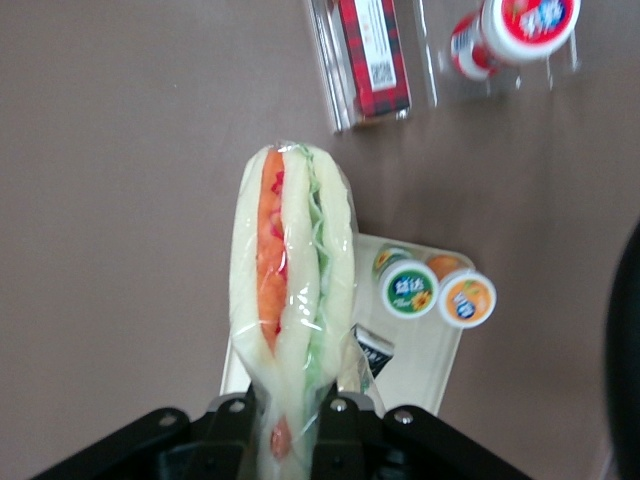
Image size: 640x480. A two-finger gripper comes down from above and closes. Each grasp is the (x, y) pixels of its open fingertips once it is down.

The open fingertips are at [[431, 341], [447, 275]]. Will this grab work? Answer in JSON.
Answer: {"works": false, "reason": "finger_hits_object"}

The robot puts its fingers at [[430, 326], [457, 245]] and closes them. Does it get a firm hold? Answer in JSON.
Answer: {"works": true}

